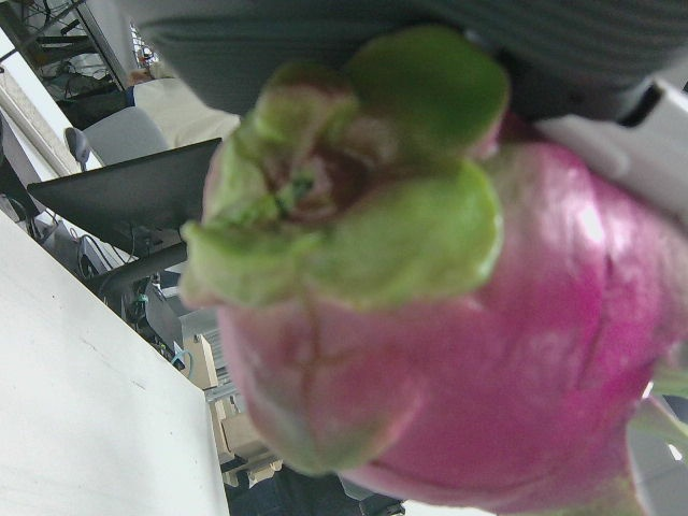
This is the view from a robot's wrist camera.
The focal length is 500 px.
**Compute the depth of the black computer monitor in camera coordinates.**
95.2 centimetres.

